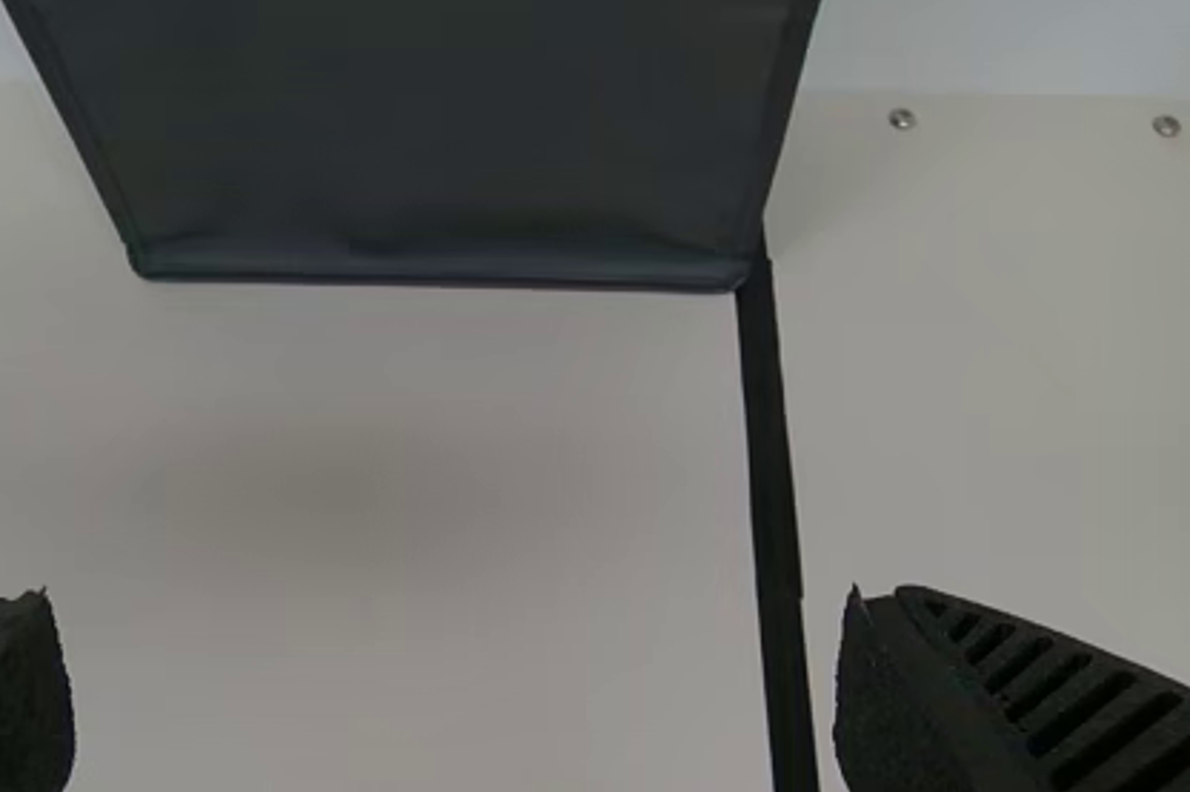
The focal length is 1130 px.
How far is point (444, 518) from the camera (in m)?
0.488
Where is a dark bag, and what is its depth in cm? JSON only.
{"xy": [447, 124], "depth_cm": 45.6}
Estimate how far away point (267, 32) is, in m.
0.417
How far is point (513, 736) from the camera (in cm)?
44.8
